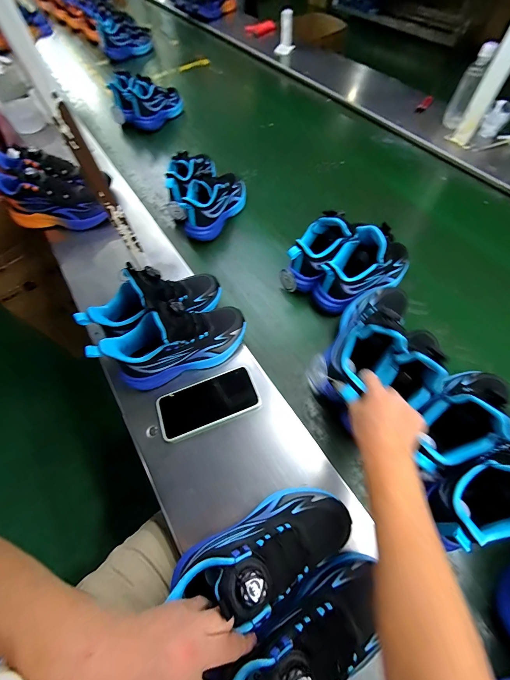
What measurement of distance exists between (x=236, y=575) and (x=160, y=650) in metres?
0.085

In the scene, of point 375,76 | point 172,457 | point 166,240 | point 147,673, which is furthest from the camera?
point 375,76

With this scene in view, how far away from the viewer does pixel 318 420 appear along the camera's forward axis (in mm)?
471

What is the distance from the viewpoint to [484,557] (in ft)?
1.258

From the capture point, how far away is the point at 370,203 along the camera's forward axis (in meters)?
0.867

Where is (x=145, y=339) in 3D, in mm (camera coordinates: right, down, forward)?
(-178, -2, 456)

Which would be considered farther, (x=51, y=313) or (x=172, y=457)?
(x=51, y=313)

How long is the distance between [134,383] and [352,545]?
0.399m

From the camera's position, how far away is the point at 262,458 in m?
0.436

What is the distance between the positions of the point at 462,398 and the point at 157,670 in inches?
16.17

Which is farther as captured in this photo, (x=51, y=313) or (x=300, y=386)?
(x=51, y=313)

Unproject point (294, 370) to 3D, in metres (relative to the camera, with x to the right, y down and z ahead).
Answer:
(0.074, 0.056, 0.523)

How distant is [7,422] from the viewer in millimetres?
1293

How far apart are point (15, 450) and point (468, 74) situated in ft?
6.970

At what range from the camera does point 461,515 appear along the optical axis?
0.319 m

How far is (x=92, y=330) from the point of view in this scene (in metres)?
0.484

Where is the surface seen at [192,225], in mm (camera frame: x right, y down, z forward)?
(-143, -262, 642)

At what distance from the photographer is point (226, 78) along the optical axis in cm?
121.3

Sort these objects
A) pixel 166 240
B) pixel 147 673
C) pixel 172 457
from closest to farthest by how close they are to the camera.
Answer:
1. pixel 147 673
2. pixel 172 457
3. pixel 166 240

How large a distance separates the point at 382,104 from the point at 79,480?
220.8 centimetres

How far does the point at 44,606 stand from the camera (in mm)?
229

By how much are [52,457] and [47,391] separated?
0.306 m

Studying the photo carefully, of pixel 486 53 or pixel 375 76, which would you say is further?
pixel 375 76
